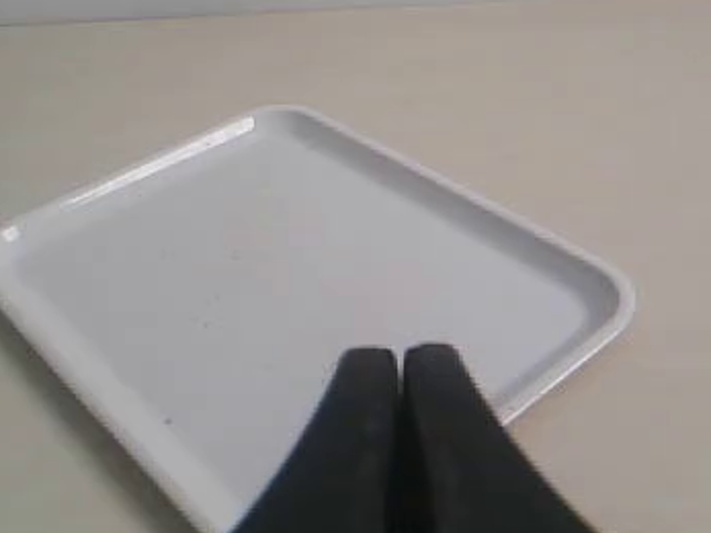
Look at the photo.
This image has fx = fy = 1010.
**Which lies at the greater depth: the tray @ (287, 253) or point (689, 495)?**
The tray @ (287, 253).

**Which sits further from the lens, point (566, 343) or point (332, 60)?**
Point (332, 60).

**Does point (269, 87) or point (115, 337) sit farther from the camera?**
Point (269, 87).

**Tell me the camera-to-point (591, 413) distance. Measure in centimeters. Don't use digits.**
Thirty-eight centimetres.

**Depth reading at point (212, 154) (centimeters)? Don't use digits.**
Fifty-five centimetres.

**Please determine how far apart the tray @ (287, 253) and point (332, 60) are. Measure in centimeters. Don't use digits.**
Twenty-one centimetres.

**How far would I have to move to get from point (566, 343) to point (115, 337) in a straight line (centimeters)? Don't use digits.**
Nineteen centimetres.

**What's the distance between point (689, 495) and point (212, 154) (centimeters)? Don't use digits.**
Thirty-one centimetres.

